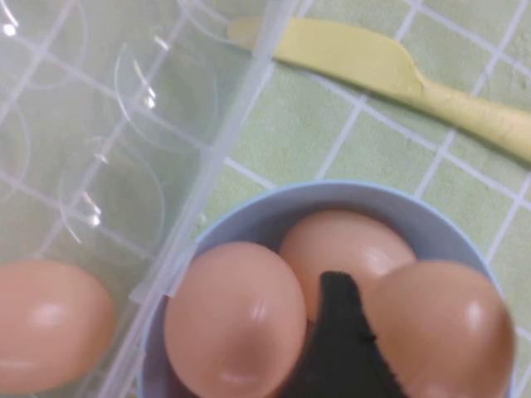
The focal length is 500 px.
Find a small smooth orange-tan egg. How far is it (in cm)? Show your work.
Position in the image: (345, 240)
Endpoints: (297, 276), (387, 225)
Size in the image = sqrt((387 - 297)^2 + (276 - 225)^2) = 103 px
True size: about 3.7 cm
Depth = focal length * true size / size in the image = 500 * 3.7 / 103 = 18.0 cm
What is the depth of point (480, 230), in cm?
22.1
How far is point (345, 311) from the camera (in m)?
0.09
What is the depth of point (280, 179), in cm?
21.6
